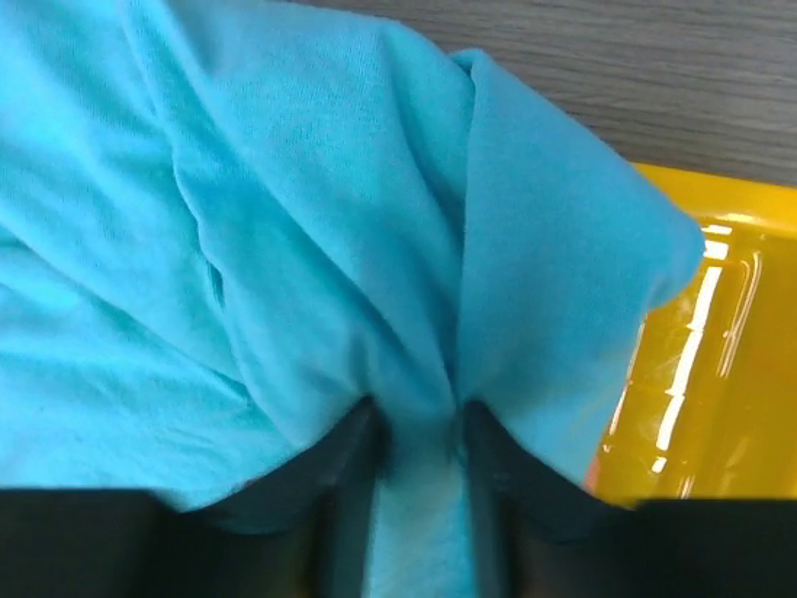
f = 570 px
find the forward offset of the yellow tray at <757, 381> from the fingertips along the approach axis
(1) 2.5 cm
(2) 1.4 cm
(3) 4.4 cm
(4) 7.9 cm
1
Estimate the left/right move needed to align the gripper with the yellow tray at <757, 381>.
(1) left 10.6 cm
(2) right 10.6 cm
2
